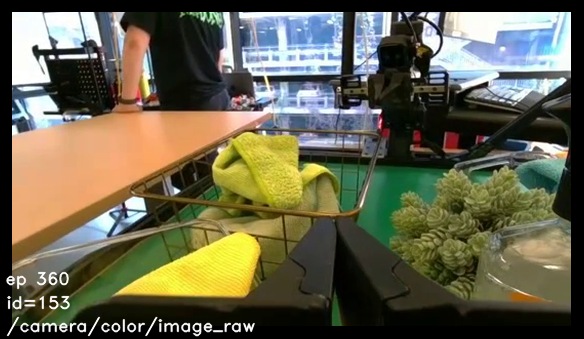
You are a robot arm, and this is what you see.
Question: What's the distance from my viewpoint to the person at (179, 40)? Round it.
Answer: Approx. 1.4 m

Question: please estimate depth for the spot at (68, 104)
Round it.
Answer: Approx. 2.4 m

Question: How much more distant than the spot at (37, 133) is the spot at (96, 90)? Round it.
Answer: Approx. 1.1 m

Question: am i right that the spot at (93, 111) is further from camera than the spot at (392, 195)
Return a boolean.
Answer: True

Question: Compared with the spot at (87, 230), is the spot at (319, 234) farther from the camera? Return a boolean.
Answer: False

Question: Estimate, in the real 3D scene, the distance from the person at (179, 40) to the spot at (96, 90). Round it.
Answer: Approx. 1.2 m

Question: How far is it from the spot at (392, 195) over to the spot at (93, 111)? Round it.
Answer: Approx. 2.4 m

